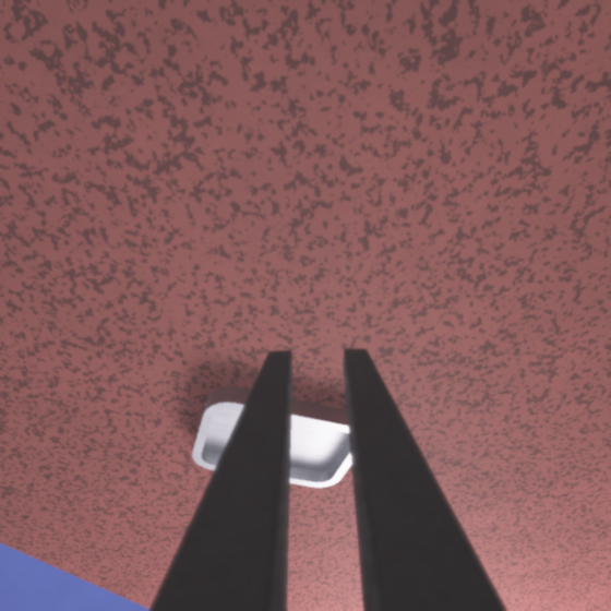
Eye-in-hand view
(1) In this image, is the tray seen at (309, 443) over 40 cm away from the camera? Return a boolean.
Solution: False
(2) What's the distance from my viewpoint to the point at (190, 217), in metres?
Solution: 0.147 m.
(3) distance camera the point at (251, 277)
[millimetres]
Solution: 163 mm.
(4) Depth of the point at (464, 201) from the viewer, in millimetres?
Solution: 145 mm.
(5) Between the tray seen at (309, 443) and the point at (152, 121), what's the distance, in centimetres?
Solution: 18.4 cm.
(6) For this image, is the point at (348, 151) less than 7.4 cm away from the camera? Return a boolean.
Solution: False
